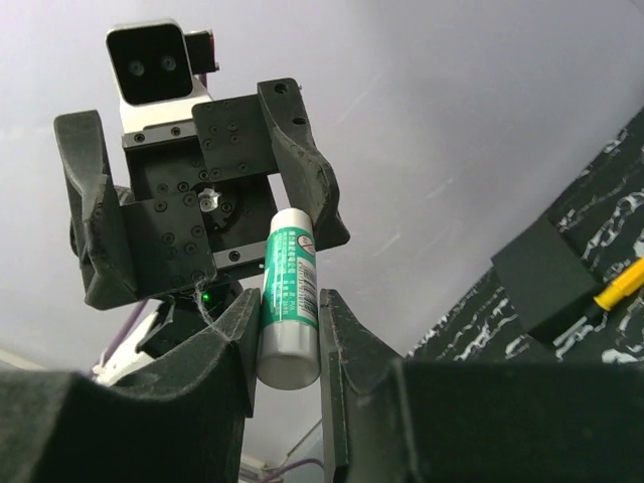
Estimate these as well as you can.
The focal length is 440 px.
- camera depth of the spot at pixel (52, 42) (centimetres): 56.5
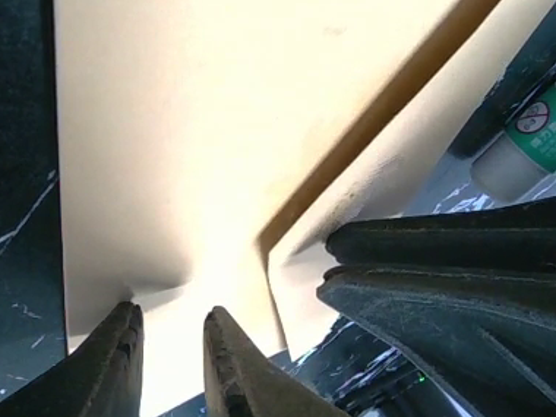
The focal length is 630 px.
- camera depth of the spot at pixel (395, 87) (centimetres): 13.3
